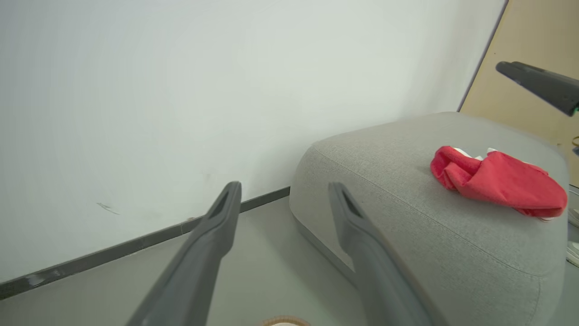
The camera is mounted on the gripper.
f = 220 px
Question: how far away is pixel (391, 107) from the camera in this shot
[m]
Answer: 1.113 m

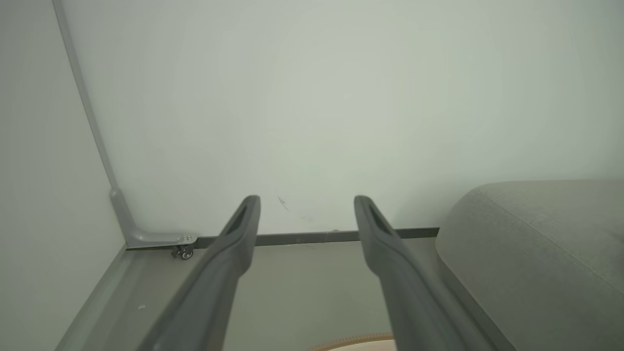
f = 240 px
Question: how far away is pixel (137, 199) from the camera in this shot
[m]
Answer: 0.724 m

